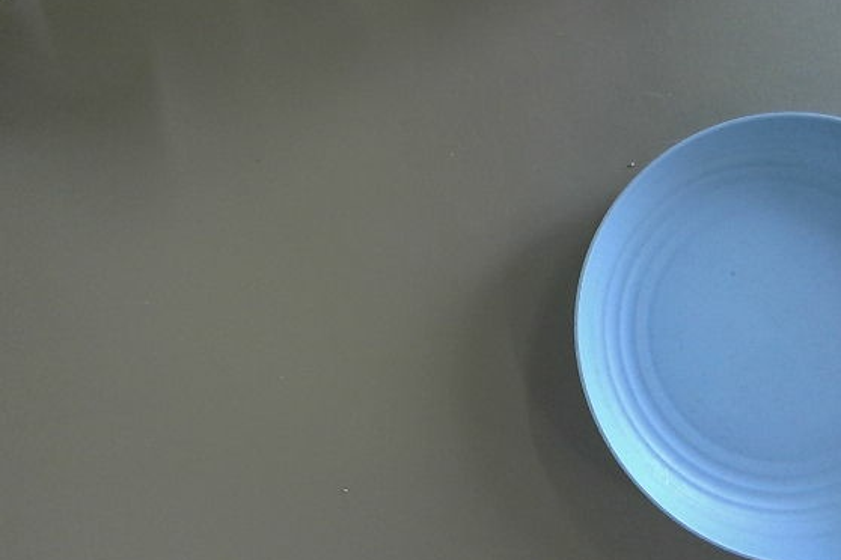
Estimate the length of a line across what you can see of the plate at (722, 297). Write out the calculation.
Physical span ≈ 20.9 cm
Edges: (721, 125), (721, 545)
Span in pixels = 545 − 125 = 420 px
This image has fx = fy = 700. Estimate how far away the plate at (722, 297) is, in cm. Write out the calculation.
Depth = focal length × physical span ÷ span in pixels = 700 × 20.9 ÷ 420 = 34.8 cm
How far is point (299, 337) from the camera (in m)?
0.384
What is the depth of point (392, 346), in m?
0.381
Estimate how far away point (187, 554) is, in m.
0.373
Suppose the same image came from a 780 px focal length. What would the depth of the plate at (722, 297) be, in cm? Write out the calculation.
Depth = focal length × physical span ÷ span in pixels = 780 × 20.9 ÷ 420 = 38.8 cm
